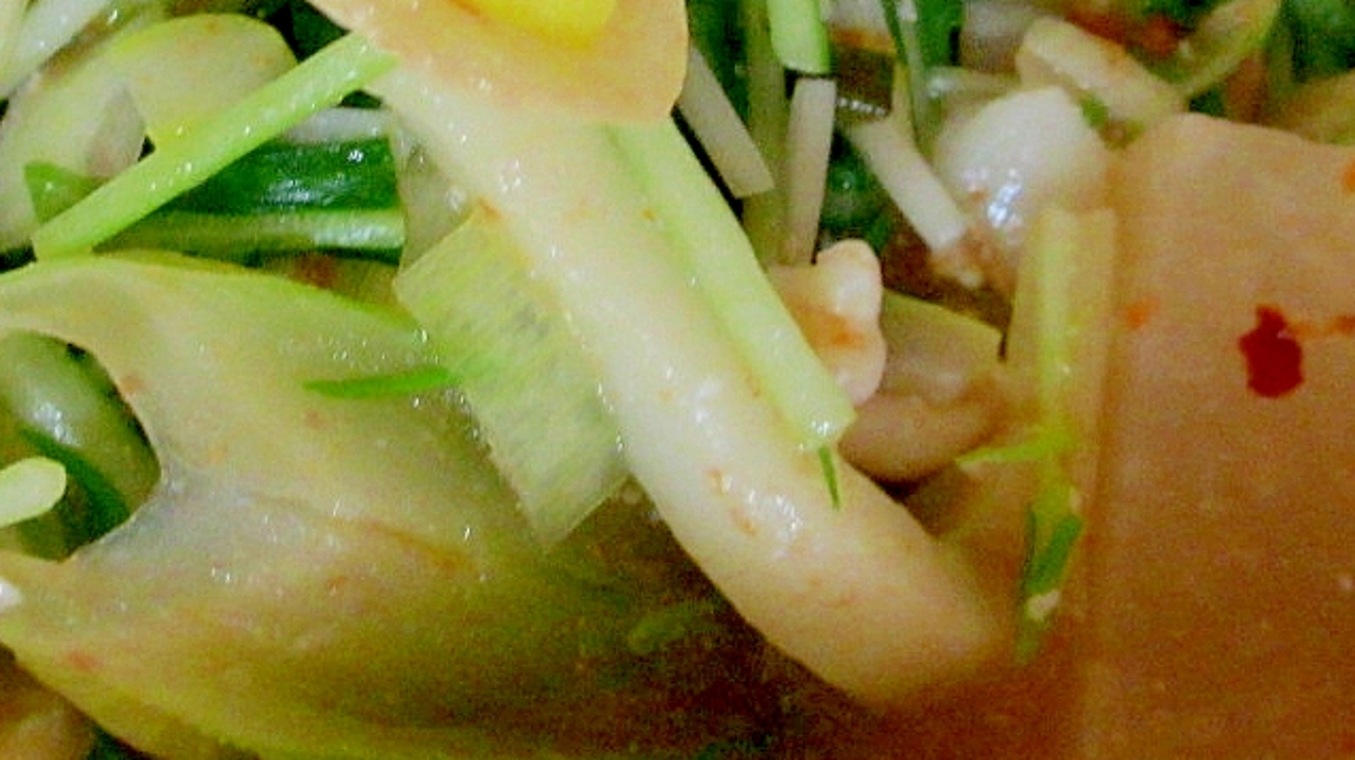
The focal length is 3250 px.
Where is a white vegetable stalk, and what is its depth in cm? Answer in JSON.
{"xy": [710, 410], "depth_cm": 16.0}
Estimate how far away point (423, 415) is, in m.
0.165
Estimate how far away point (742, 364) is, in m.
0.160
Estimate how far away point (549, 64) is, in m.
0.154
